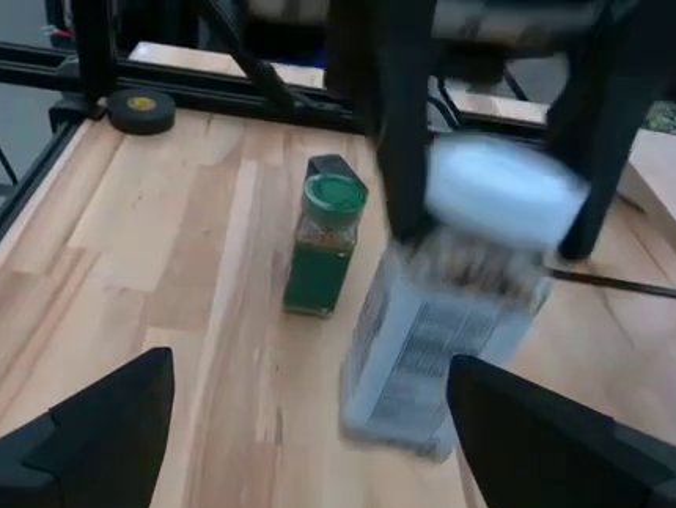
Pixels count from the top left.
### For the lid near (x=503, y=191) to end up at the green-lidded jar, does it shift right or left?
left

### To reach where the lid sits, must the green-lidded jar move closer to the camera or farther from the camera?
closer

### Is the 90 mm opening of the gripper wide enough for the green-lidded jar? Reply YES or NO.
YES

